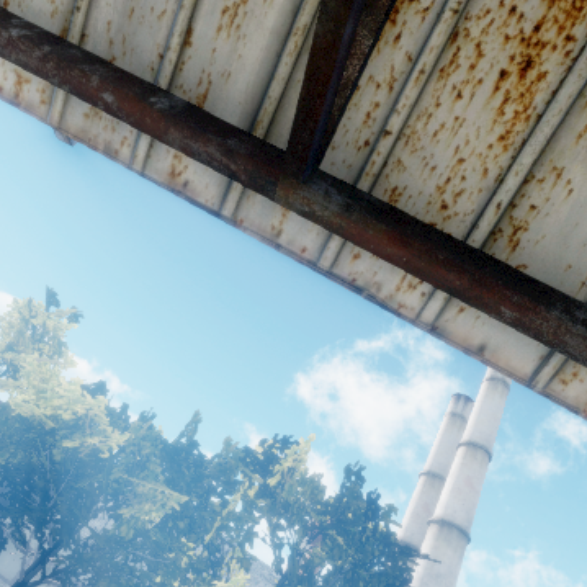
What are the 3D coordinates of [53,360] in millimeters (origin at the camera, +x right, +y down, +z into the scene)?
(-7470, 2061, 15793)

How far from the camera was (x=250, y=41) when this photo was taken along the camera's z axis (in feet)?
4.48

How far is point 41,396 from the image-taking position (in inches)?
560

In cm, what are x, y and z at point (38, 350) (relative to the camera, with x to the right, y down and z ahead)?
(-822, 182, 1635)

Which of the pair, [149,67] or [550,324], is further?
[149,67]

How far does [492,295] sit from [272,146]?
0.66 metres

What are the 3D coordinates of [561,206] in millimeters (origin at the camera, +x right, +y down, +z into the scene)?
(625, -204, 1264)

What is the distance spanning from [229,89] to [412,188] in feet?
1.84

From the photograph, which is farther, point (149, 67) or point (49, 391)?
point (49, 391)

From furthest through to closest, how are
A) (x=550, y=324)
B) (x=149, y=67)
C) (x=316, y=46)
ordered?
1. (x=149, y=67)
2. (x=550, y=324)
3. (x=316, y=46)

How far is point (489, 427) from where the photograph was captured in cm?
3842

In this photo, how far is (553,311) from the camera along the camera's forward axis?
1.22 metres

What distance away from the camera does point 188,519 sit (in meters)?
14.2

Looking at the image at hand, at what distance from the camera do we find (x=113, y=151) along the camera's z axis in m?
1.56

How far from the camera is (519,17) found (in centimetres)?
119

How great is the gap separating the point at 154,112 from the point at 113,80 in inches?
5.9

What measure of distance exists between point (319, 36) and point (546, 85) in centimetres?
55

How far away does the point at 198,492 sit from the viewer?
42.4 feet

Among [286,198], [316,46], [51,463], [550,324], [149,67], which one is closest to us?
[316,46]

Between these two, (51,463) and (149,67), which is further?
(51,463)

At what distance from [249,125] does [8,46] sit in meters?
0.74

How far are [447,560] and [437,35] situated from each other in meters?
36.3

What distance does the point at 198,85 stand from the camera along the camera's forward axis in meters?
1.44
